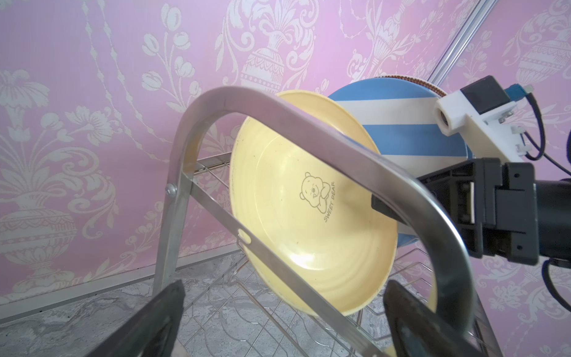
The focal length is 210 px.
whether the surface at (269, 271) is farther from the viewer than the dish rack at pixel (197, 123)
yes
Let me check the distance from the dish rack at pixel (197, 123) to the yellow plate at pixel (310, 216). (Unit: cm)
13.9 cm
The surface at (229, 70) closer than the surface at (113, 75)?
no
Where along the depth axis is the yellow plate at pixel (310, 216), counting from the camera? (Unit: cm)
21.2 cm
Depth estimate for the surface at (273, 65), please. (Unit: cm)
34.7 cm
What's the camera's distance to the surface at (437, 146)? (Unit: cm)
24.2 cm
